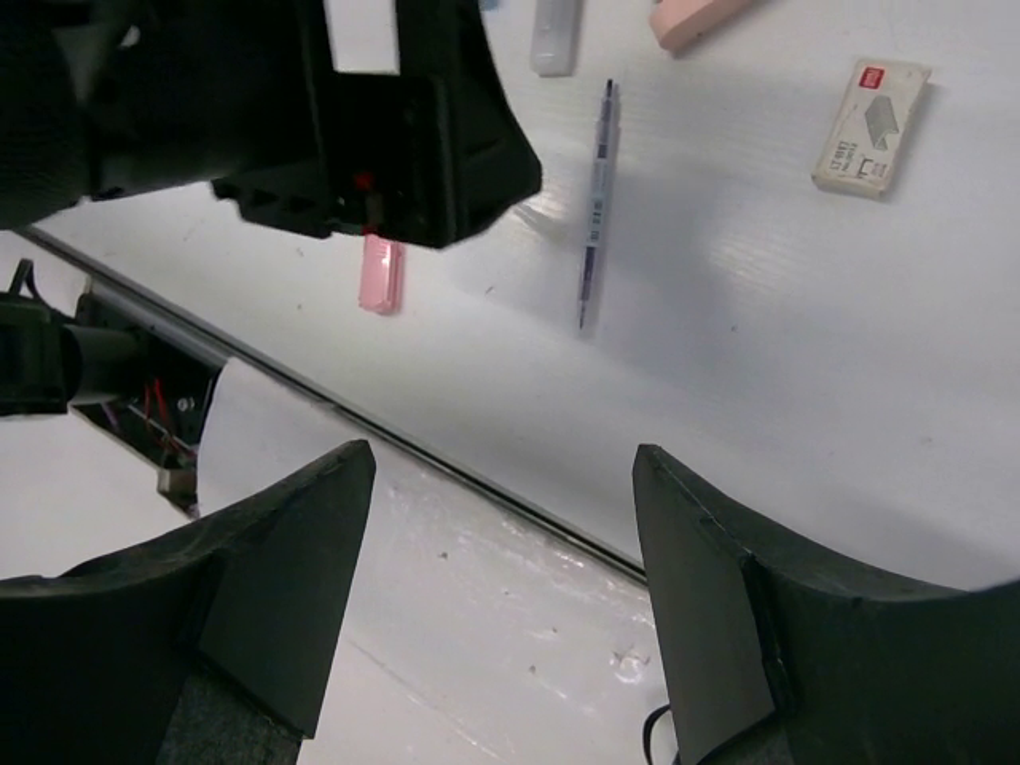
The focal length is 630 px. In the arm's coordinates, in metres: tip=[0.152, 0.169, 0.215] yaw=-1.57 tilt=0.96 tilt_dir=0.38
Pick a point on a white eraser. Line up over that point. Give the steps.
White eraser: pixel (883, 94)
Spot straight below the gripper: (700, 413)
Gap right in the image: about 0.085 m
Gap up in the image: about 0.143 m
Image right, in the arm's axes = (cos(yaw), sin(yaw)) = (cos(-1.57), sin(-1.57)) = (0.001, -1.000)
Image up, in the arm's axes = (-sin(yaw), cos(yaw)) = (1.000, 0.001)
Move = gap right * image right + gap up * image up = 0.085 * (0.001, -1.000) + 0.143 * (1.000, 0.001) = (0.143, -0.085) m
New position = tip + move = (0.152, 0.169) + (0.143, -0.085) = (0.295, 0.084) m
Distance to move = sqrt(0.143^2 + (-0.085)^2) = 0.166 m
Lined up before the move (within 0.02 m)? 0.166 >= 0.02, so no
